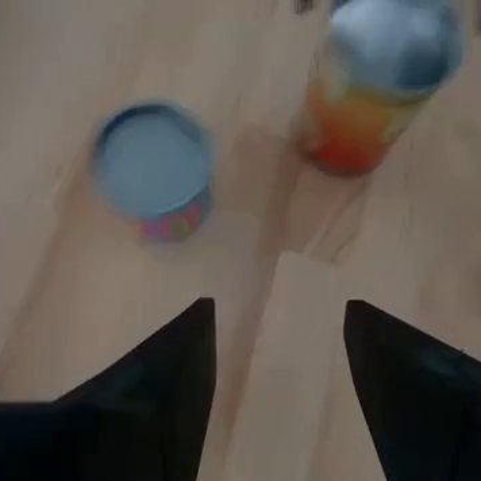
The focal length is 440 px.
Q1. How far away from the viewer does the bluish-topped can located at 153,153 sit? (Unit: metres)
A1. approximately 0.237 m

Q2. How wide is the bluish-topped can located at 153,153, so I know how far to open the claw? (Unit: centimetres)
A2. approximately 6.1 cm

